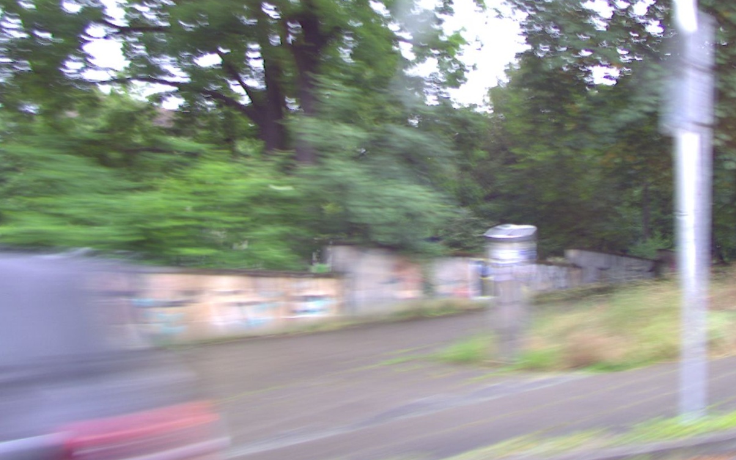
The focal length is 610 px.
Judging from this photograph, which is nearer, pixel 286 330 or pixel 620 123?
pixel 286 330

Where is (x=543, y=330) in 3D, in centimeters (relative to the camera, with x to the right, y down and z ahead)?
(259, 143, 880)

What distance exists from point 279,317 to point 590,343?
5390mm

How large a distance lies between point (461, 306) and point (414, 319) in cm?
283

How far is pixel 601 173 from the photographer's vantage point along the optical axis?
29972 mm

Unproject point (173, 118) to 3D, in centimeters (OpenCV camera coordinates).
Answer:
(-791, -437, 2519)

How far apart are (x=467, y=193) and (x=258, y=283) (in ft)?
70.5

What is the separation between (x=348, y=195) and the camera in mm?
11659

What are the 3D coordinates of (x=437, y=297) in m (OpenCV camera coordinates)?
(1.66, 1.54, 14.19)

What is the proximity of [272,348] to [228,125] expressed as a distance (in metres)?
19.9

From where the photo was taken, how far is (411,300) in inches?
533

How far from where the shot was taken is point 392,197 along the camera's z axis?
11.3 meters

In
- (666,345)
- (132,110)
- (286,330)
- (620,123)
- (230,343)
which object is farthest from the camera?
(132,110)

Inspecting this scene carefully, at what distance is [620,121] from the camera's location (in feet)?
56.1

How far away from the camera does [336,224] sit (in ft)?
42.0

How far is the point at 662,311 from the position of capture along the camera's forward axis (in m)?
8.26

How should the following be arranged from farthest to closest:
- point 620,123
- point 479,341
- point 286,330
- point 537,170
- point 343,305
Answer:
1. point 537,170
2. point 620,123
3. point 343,305
4. point 286,330
5. point 479,341

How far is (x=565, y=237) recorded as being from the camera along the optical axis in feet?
102

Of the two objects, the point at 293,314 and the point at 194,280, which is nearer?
the point at 194,280

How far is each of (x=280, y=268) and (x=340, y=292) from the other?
1.32 meters

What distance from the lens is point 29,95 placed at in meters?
25.9

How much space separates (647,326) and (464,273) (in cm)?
781

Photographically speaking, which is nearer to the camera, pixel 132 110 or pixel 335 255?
pixel 335 255
